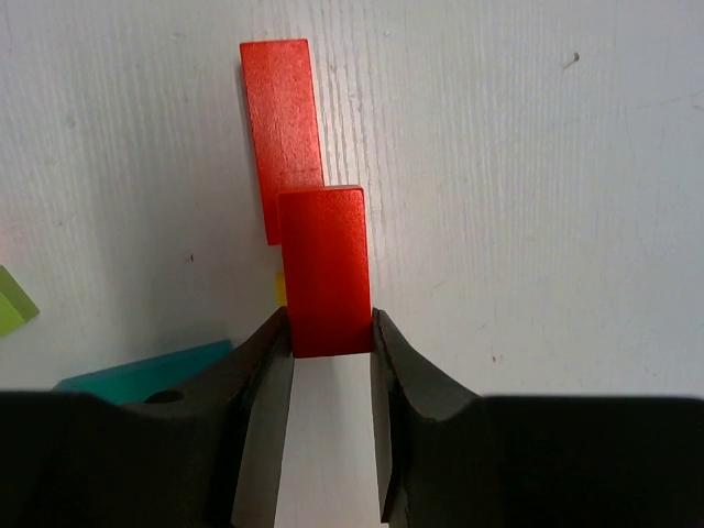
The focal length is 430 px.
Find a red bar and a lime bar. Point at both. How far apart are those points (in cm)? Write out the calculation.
Red bar: at (277, 72), depth ~ 15.8 cm
Lime bar: at (18, 308), depth ~ 16.9 cm
Gap across the image ~ 13.7 cm
Depth gap = 16.9 - 15.8 = 1.1 cm
Distance = sqrt(gap across the image**2 + depth gap**2) = sqrt(13.7**2 + 1.1**2) = 13.7 cm
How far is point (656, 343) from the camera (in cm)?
24.3
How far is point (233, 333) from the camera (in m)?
0.198
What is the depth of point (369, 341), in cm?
13.1
